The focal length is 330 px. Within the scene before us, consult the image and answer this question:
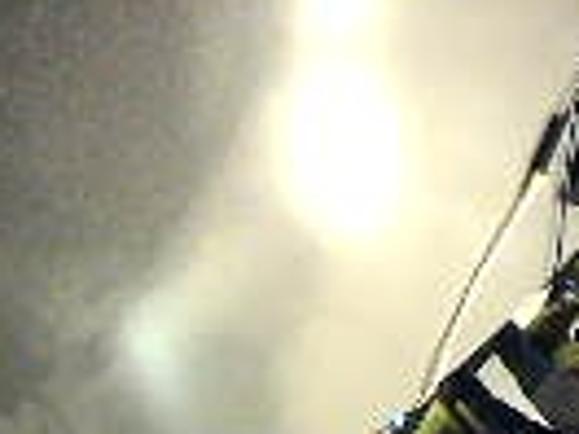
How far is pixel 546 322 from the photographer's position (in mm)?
2098

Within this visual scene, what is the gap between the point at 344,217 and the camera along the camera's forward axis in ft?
0.57

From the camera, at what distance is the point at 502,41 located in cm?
16.6

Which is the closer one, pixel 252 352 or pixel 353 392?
pixel 252 352

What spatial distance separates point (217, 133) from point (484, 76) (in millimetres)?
165

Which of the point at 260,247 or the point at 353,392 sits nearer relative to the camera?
the point at 260,247

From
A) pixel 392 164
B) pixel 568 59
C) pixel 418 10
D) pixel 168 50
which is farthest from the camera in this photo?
pixel 568 59

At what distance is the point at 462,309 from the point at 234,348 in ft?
0.67

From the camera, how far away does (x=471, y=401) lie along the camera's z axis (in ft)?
3.56

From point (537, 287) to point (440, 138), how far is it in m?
0.35

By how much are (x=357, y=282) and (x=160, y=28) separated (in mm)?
160

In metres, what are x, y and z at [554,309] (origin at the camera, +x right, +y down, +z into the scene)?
(2.074, 0.861, 2.085)

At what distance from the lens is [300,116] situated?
0.14m

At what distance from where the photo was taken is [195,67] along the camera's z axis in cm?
11.8

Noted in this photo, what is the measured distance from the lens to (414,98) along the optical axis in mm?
160

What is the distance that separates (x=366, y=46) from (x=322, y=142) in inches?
1.92

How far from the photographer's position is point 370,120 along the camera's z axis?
156mm

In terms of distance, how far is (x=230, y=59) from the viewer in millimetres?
121

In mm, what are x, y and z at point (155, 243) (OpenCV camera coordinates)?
(-54, 11, 139)

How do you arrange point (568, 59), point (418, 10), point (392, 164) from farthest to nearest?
point (568, 59) → point (392, 164) → point (418, 10)

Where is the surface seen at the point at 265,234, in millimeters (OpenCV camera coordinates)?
(-11, 8, 159)

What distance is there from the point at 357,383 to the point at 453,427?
228.1cm

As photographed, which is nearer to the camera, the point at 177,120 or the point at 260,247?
the point at 177,120
